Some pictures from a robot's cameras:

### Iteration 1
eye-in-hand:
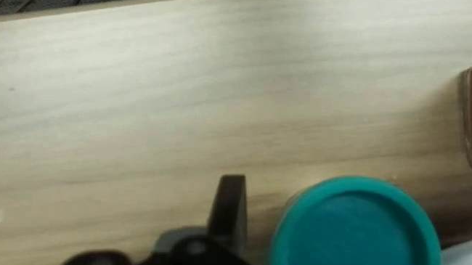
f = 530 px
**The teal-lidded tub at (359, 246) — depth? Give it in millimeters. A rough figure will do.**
156

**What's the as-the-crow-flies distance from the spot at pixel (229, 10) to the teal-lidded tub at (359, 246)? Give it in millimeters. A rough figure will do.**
104


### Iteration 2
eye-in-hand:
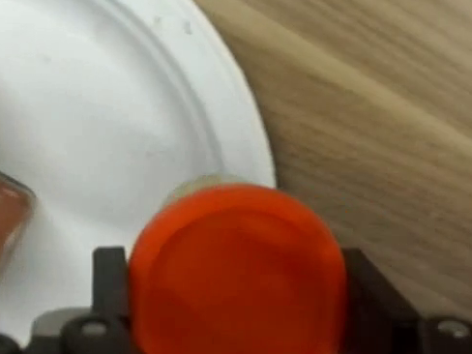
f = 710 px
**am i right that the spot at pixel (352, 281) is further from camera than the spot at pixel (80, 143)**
No.

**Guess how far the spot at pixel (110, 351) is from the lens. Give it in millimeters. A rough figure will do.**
115

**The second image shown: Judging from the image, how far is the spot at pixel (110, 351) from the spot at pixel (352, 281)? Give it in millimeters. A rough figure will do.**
63

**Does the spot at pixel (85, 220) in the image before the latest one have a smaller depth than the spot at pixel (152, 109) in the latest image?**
Yes.

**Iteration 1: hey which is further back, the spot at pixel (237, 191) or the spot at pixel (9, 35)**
spot at pixel (9, 35)

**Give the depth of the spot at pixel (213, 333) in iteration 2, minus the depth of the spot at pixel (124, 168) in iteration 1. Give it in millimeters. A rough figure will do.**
-45

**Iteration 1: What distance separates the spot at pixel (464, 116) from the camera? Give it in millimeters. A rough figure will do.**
205

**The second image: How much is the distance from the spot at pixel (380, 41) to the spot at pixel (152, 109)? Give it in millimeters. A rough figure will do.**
79

